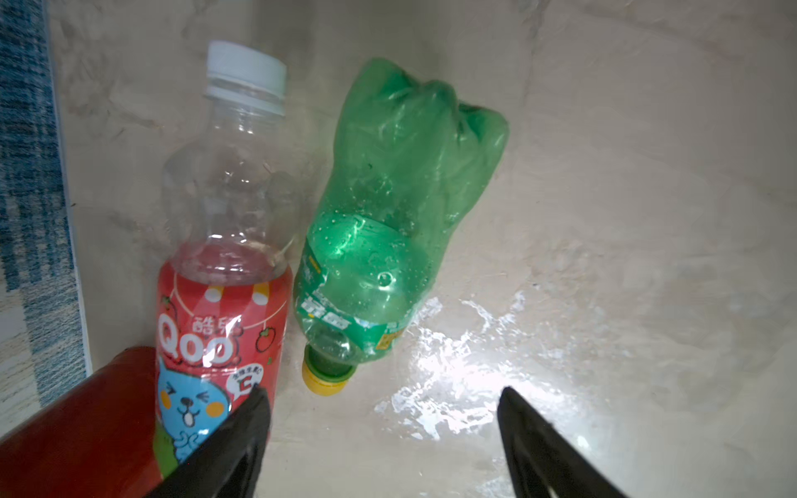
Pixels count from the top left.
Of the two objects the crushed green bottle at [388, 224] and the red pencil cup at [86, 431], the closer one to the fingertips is the crushed green bottle.
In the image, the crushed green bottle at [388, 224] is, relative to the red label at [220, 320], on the right.
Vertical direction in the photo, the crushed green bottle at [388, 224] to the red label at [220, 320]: down.
